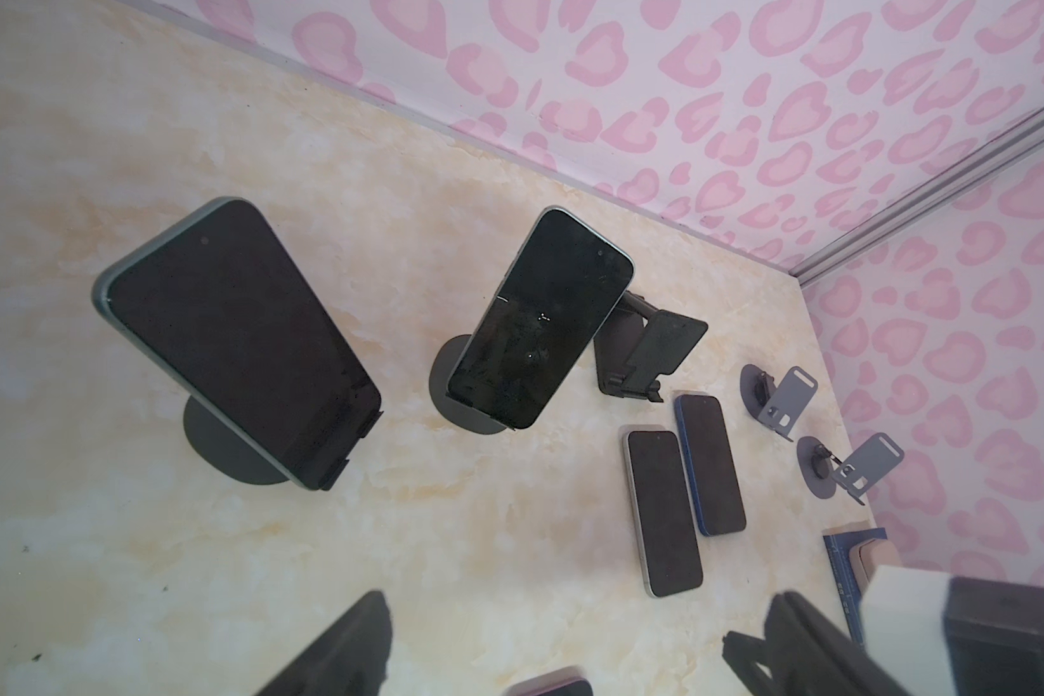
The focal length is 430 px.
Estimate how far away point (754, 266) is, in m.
0.716
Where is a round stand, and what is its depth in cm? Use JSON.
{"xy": [220, 445], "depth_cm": 26.3}
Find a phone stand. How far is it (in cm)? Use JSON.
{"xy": [647, 339], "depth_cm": 39.8}
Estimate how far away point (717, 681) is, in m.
0.397
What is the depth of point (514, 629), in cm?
31.9
